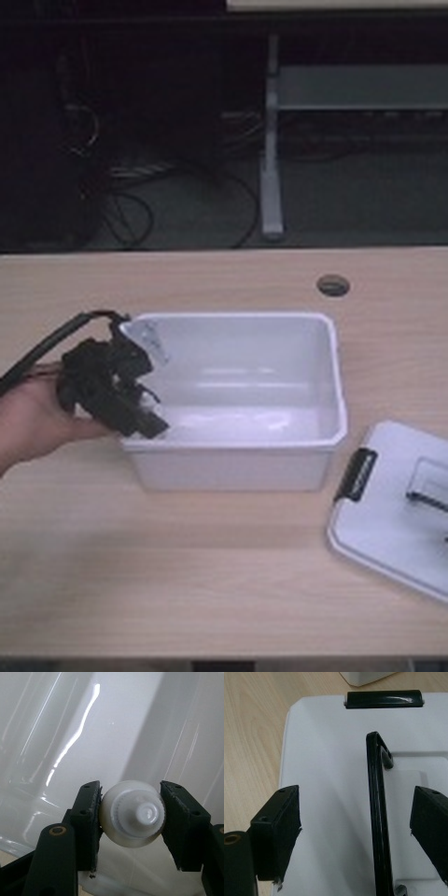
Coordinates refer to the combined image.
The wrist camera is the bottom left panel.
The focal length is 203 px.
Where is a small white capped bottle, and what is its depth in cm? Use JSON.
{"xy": [133, 813], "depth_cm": 7.7}
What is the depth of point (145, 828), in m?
0.08
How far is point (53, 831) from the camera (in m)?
0.07
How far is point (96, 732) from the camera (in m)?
0.22
